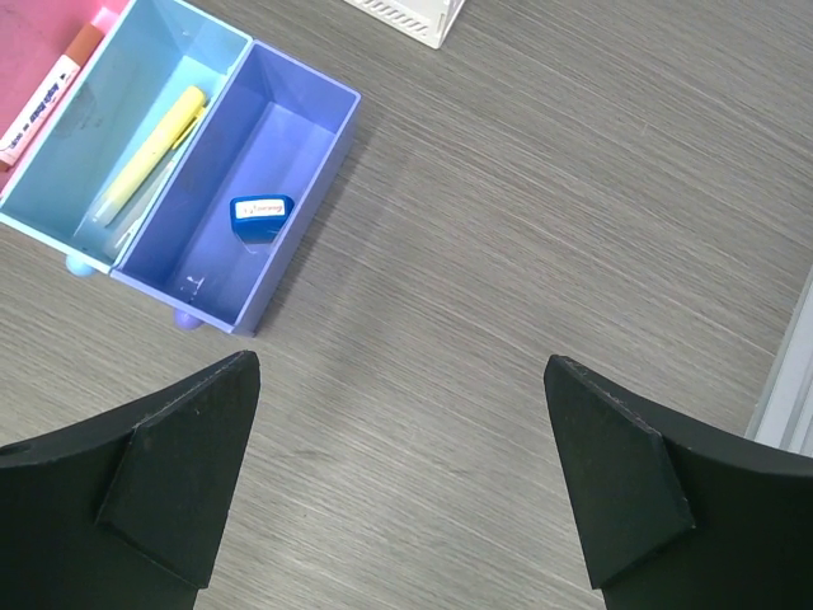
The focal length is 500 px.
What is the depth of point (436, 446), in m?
0.36
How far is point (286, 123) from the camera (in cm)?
37.2
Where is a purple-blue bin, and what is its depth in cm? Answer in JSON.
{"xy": [277, 132], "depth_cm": 37.0}
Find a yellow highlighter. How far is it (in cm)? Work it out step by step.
Location: (175, 126)
Edges: (96, 221), (202, 93)
Size in the image = √((202 − 96)² + (221 − 93)²) = 166 px
Physical size ≈ 11.4 cm
Depth = focal length × physical size / size in the image = 500 × 11.4 / 166 = 34.3 cm
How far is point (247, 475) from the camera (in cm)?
34.1
